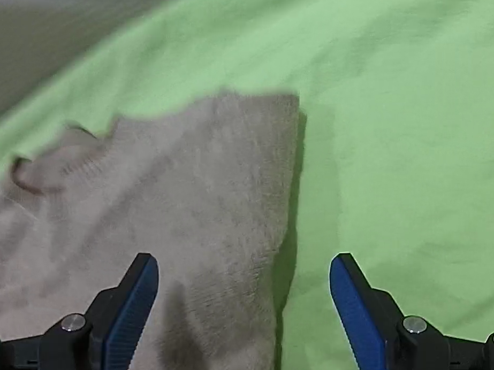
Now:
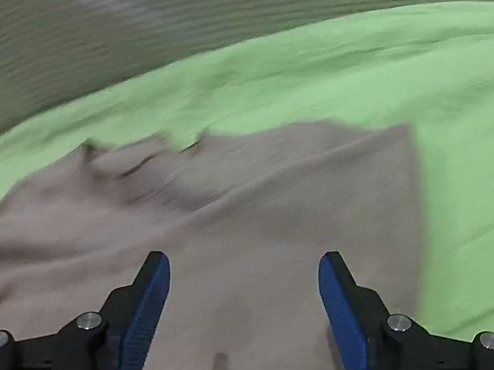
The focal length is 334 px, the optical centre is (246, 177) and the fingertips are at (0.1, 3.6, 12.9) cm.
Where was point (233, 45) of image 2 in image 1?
[165, 8]
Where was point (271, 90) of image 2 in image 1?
[212, 47]
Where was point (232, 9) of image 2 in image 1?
out of view
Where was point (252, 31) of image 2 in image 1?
out of view
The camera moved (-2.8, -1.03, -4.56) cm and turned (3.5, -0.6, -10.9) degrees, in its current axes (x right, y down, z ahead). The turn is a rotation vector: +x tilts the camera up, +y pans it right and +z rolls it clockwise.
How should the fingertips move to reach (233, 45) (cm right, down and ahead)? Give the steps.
Match in image 1: (165, 8)
Lens distortion: too large to triangulate
Estimated depth: about 32.7 cm
Right of the camera: about -1.3 cm
Down from the camera: about -13.8 cm
From the fingertips = (right, down, depth) - fingertips = (-1.3, -13.8, 32.7) - (0.1, 3.6, 12.9) = (-1.4, -17.4, 19.8) cm
Between the fingers? no
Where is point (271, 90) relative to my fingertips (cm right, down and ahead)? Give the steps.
Match in image 1: (212, 47)
Lens distortion: small
Corrected for the turn = (212, 47) rotated by (-3.5, 0.6, 10.9) degrees = (239, 66)
Shift in x = 239 - 271 = -32 px
Pixels from centre = 239 - 246 = -7 px
Depth = (focal length * move right - pixels from centre * move ahead) / shift = (334 * (-2.8) - (-7) * (-4.56)) / (-32) = (-935.2 - 31.92) / (-32) = -967.12 / (-32) = 30.2 cm
Right of the camera: about 2.4 cm
Down from the camera: about -8.1 cm
From the fingertips = (right, down, depth) - fingertips = (2.4, -8.1, 30.2) - (0.1, 3.6, 12.9) = (2.3, -11.7, 17.3) cm
Between the fingers? no
